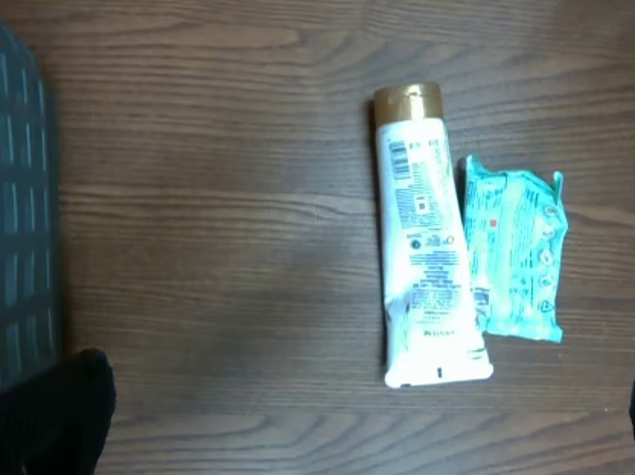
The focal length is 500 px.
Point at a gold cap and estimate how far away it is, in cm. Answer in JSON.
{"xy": [404, 102], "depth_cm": 33.2}
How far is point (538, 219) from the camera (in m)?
0.356
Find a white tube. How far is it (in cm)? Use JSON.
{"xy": [434, 343], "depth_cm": 33.9}
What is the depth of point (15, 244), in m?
0.254
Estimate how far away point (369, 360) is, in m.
0.366
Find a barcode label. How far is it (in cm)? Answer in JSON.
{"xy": [398, 148], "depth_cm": 33.2}
